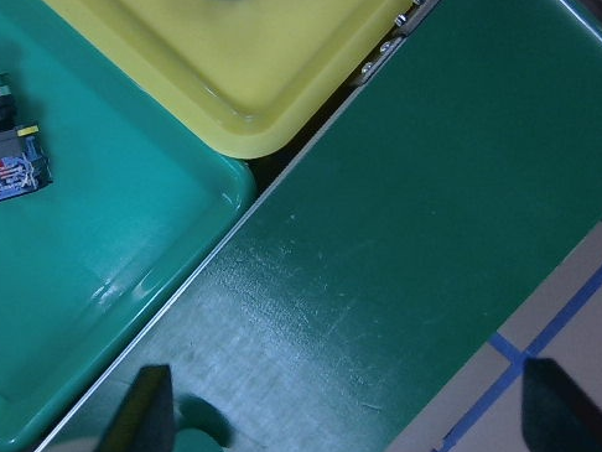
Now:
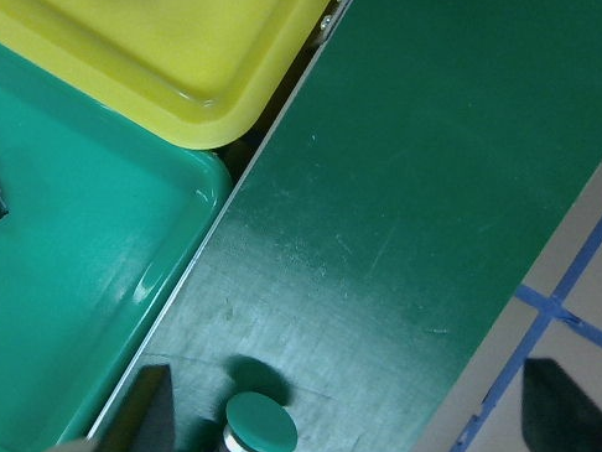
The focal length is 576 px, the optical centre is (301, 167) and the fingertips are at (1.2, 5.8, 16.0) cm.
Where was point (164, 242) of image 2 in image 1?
[181, 237]
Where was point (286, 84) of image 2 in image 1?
[320, 115]
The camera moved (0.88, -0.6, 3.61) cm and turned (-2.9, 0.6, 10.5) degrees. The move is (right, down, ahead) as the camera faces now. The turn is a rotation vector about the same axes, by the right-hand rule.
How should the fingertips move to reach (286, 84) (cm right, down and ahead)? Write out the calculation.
Match in image 1: (320, 115)
Lens distortion: small
Corrected for the turn = (320, 115) rotated by (2.9, -0.6, -10.5) degrees = (302, 84)
Parallax in x = 302 - 286 = 16 px
Pixels from centre = 302 - 301 = 1 px
Depth = (focal length · move right - pixels from centre · move ahead) / parallax = (576 · 0.88 - 1 · 3.61) / 16 = (506.88 - 3.61) / 16 = 503.27 / 16 = 31.5 cm
Right of the camera = (x - centre x) · depth / focal length = (286 - 301) · 31.5 / 576 = -0.8 cm
Down from the camera = (y - centre y) · depth / focal length = (84 - 167) · 31.5 / 576 = -4.5 cm
Offset = (right, down, depth) - fingertips = (-0.8, -4.5, 31.5) - (1.2, 5.8, 16.0) = (-2.0, -10.3, 15.5) cm
Between the fingers? no
